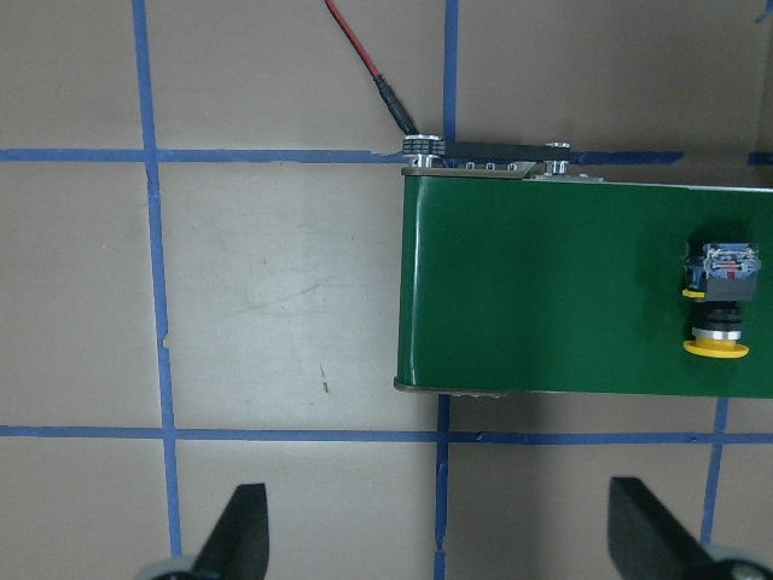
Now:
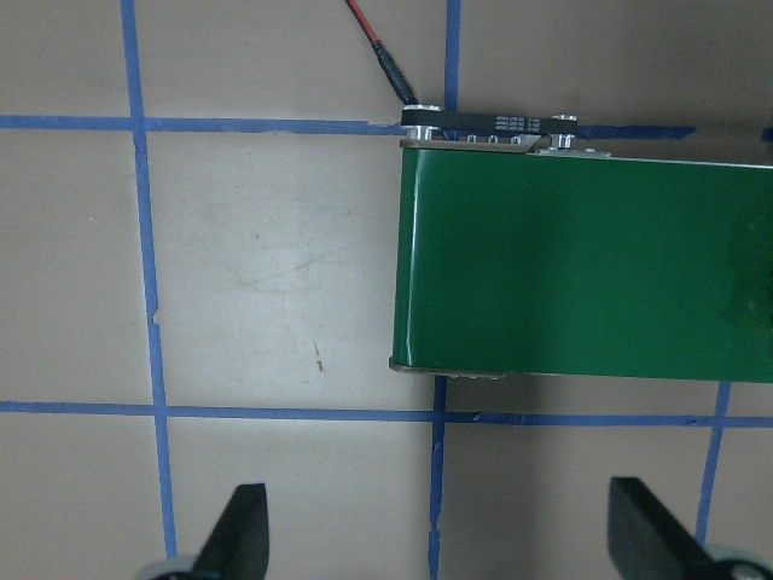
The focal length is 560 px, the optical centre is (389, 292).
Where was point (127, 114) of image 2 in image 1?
[140, 146]
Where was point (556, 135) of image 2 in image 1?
[550, 162]
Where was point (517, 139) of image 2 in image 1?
[513, 166]
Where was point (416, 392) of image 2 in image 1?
[419, 412]
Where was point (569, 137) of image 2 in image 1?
[563, 163]
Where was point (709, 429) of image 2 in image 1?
[709, 446]
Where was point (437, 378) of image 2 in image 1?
[441, 398]
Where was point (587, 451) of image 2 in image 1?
[590, 469]
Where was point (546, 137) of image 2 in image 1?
[541, 163]
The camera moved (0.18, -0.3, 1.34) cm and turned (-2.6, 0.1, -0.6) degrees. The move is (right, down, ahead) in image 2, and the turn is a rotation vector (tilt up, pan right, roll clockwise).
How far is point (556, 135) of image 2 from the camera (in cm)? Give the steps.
Match in image 1: (550, 162)
Lens distortion: small
With the camera's turn undone = (550, 162) rotated by (2.6, -0.1, 0.6) degrees = (552, 137)
Parallax in x = 552 - 556 = -4 px, too small to triangulate
Depth ≈ 38.6 cm
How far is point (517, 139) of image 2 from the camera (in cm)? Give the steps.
Match in image 1: (513, 166)
Lens distortion: small
With the camera's turn undone = (513, 166) rotated by (2.6, -0.1, 0.6) degrees = (515, 140)
Parallax in x = 515 - 517 = -2 px, too small to triangulate
Depth ≈ 36.9 cm
